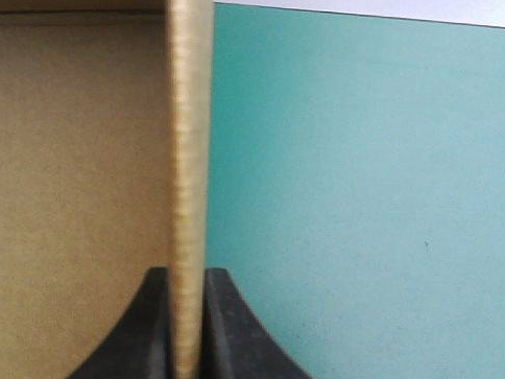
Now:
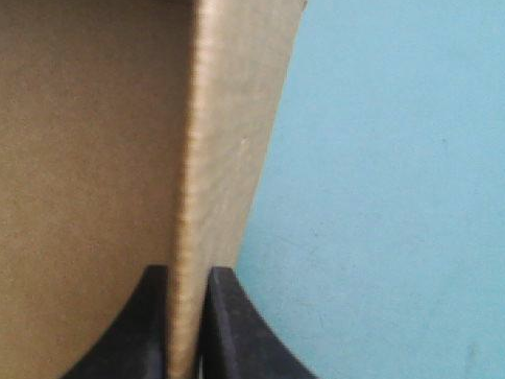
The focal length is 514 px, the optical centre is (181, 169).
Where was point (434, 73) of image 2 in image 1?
[406, 173]
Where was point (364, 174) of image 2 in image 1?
[337, 271]
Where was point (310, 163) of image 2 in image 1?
[286, 260]
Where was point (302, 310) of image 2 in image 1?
out of view
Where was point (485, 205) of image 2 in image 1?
[458, 302]
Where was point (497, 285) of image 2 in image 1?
out of view
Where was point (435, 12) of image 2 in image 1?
[407, 115]
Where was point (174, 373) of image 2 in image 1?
moved
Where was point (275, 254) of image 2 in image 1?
hidden
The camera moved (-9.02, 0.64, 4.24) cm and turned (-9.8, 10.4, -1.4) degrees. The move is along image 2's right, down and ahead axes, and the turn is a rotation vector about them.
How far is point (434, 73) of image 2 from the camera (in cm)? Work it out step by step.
Match in image 1: (406, 173)
Lens distortion: small
Corrected for the turn = (406, 173) rotated by (9.8, -10.4, 1.4) degrees = (305, 91)
Shift in x = 305 - 434 = -129 px
Pixels from centre = 305 - 181 = 124 px
Depth = (focal length × move right - pixels from centre × move ahead) / shift = (514 × (-9.02) - 124 × 4.24) / (-129) = (-4636.28 - 525.76) / (-129) = -5162.04 / (-129) = 40.0 cm
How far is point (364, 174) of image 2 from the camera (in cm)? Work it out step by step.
Match in image 1: (337, 271)
Lens distortion: small
Corrected for the turn = (337, 271) rotated by (9.8, -10.4, 1.4) degrees = (236, 182)
Shift in x = 236 - 364 = -128 px
Pixels from centre = 236 - 181 = 55 px
Depth = (focal length × move right - pixels from centre × move ahead) / shift = (514 × (-9.02) - 55 × 4.24) / (-128) = (-4636.28 - 233.2) / (-128) = -4869.48 / (-128) = 38.0 cm
